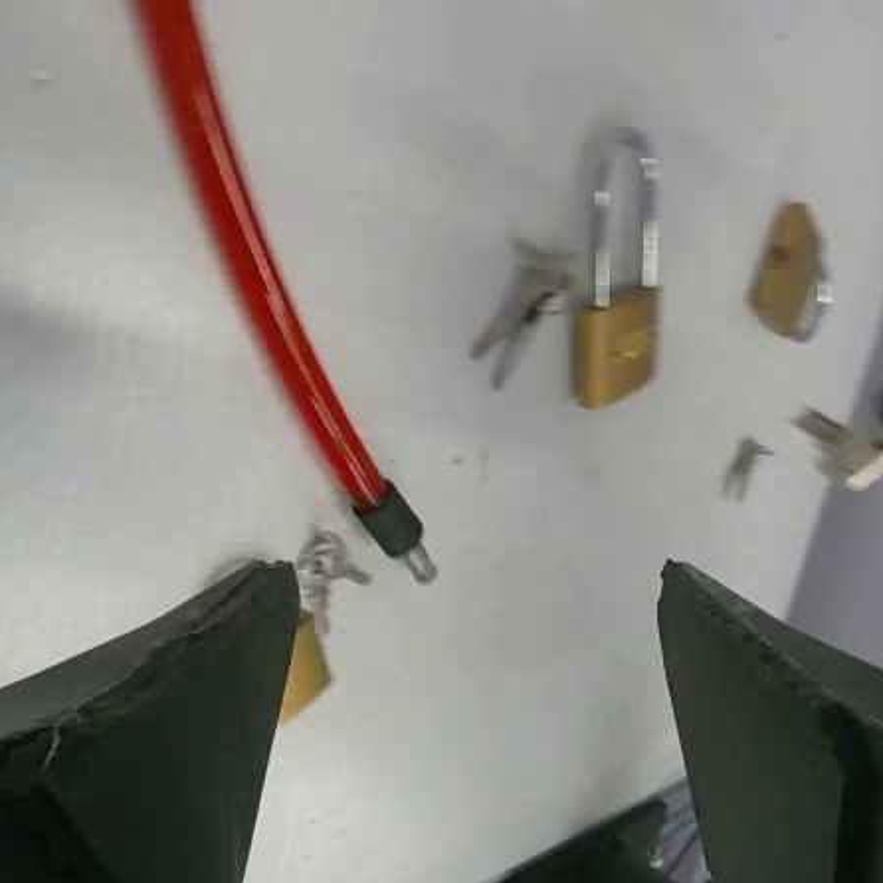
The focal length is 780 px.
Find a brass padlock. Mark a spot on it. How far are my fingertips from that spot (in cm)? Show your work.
Where the fingertips would meet: at (474, 577), depth ≈ 14.9 cm
Brass padlock: at (616, 331), depth ≈ 34.4 cm
Forward = object depth − fingertip depth = 34.4 − 14.9 = 19.5 cm
Right of the fingertips ≈ 6.3 cm
Down from the fingertips ≈ -8.5 cm
Total distance = √(forward² + right² + down²) = √(19.5² + 6.3² + (-8.5)²) = 22.2 cm
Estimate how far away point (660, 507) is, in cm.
45.7
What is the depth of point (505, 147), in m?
0.282
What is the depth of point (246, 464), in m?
0.239
